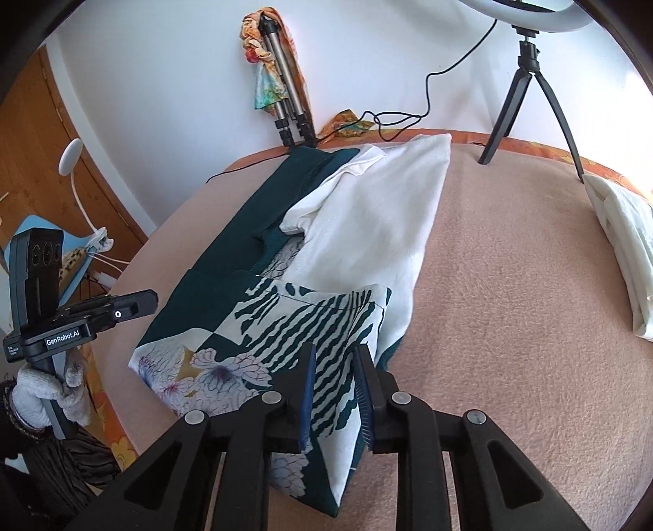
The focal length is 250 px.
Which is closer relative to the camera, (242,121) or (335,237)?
(335,237)

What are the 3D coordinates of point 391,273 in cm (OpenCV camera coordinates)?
(4.4, -0.7, 17.7)

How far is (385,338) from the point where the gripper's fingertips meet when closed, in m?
0.037

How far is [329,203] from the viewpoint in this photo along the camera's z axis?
0.823 ft

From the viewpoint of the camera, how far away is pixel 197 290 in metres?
0.221

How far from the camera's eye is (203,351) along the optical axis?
16.3 centimetres

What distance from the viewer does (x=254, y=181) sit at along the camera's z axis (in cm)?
41.9

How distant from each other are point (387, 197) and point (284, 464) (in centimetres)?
24.3

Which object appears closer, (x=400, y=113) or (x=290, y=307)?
(x=290, y=307)

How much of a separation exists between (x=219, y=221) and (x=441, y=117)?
43.0 centimetres

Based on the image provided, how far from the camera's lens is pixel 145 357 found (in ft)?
0.584

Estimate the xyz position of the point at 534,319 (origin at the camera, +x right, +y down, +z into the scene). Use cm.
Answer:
(13.6, 2.4, 12.5)

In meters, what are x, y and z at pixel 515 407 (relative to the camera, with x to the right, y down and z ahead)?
(0.103, 0.069, 0.097)

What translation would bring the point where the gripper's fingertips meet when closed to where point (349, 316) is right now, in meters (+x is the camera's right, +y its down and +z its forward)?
(0.011, -0.016, 0.024)

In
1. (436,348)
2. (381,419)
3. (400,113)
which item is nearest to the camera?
(381,419)

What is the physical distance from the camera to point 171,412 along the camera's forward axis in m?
0.161

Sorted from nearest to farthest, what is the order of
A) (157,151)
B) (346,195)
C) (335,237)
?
1. (335,237)
2. (346,195)
3. (157,151)

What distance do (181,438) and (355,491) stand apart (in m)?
0.098

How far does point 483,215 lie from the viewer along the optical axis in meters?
0.197

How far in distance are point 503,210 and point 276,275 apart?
22.7cm

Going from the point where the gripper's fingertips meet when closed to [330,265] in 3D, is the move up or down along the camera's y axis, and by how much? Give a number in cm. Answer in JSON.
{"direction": "up", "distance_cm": 5.1}

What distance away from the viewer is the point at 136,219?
127.3 centimetres

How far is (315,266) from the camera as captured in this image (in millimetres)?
211

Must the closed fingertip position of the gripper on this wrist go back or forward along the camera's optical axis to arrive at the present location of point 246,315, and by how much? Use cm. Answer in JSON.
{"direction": "forward", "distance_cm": 5.0}

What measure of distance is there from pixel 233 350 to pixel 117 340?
250 millimetres

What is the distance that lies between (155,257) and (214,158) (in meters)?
0.502
